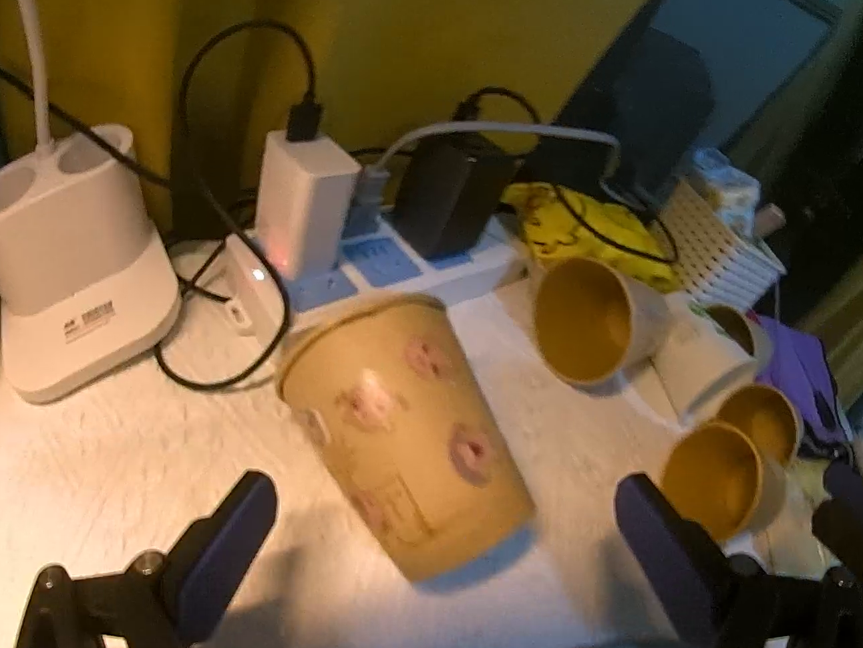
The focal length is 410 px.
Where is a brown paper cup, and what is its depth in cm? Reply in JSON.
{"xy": [379, 386], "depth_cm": 12.0}
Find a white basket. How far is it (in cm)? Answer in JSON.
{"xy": [721, 266], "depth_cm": 26.0}
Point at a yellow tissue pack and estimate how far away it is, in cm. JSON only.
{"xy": [554, 236], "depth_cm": 25.1}
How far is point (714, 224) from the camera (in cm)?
25.6
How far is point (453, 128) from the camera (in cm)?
16.9
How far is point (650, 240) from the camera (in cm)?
29.0
